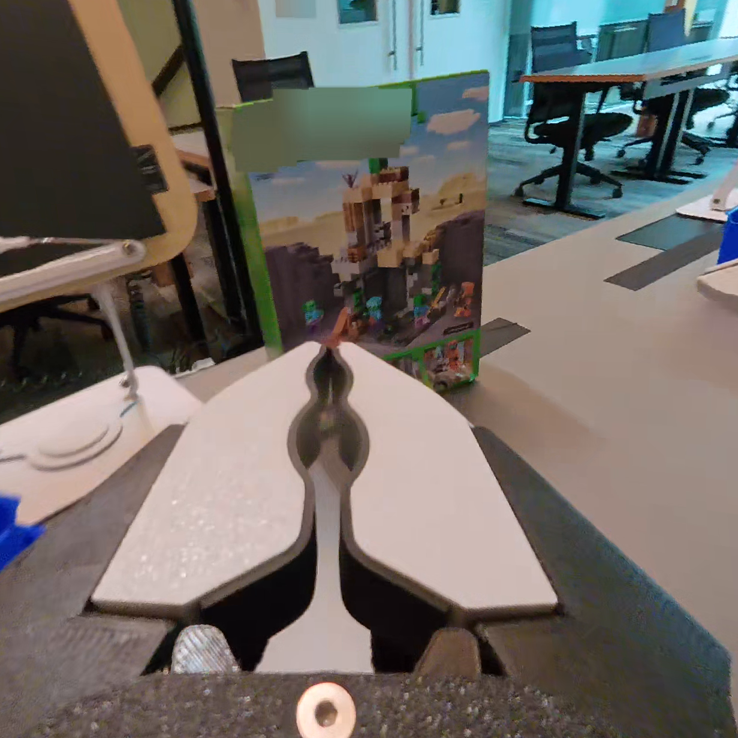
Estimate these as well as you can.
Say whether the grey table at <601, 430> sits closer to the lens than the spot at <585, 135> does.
Yes.
